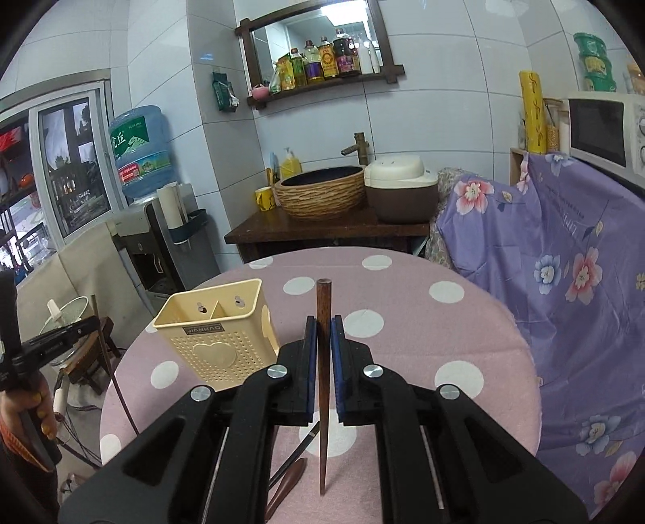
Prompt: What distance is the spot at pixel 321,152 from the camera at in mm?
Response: 1145mm.

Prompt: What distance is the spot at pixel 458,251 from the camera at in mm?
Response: 662mm.

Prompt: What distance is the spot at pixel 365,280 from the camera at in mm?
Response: 523mm.

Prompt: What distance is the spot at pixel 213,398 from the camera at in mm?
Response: 65mm.

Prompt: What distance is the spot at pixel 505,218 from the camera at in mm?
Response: 594mm.

